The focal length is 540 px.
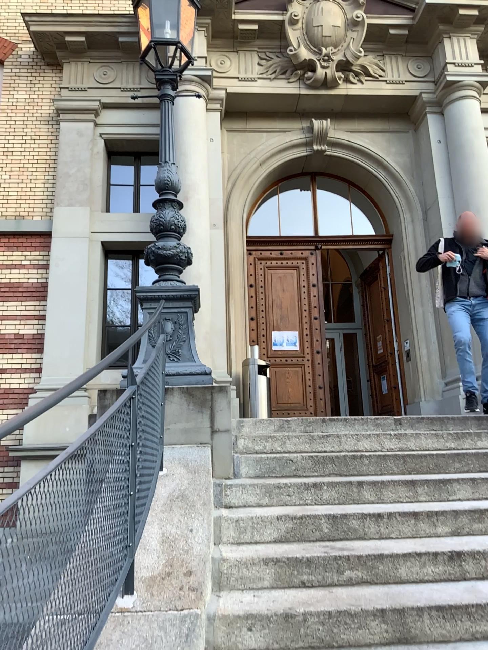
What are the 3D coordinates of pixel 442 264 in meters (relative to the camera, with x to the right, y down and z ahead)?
(1.77, -0.48, 4.80)

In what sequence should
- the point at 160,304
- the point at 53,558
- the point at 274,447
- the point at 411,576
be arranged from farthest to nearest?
the point at 160,304 > the point at 274,447 > the point at 411,576 > the point at 53,558

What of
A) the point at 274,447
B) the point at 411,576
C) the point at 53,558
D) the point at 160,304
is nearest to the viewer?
the point at 53,558

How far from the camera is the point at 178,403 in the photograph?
11.5 ft

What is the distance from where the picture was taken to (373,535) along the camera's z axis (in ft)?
8.80

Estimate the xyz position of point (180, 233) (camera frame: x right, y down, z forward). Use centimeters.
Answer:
(-49, -66, 419)

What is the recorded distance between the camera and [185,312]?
3945mm

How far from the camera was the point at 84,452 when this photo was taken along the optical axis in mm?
1703

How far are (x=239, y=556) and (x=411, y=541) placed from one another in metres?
0.83

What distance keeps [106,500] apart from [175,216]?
2723 millimetres

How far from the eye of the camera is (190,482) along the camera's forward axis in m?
2.99

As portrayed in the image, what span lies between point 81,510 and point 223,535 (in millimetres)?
1189

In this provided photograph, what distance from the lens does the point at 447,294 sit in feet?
15.6

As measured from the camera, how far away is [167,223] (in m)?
4.14

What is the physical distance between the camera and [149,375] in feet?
7.84

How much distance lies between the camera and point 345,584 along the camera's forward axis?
228cm

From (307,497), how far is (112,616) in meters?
1.41

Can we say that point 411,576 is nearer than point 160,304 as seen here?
Yes

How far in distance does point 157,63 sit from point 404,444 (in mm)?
3664

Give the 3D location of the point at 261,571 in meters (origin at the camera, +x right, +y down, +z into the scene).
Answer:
(0.08, 1.11, 2.37)

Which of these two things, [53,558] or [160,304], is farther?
[160,304]

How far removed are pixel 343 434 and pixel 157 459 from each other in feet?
5.83
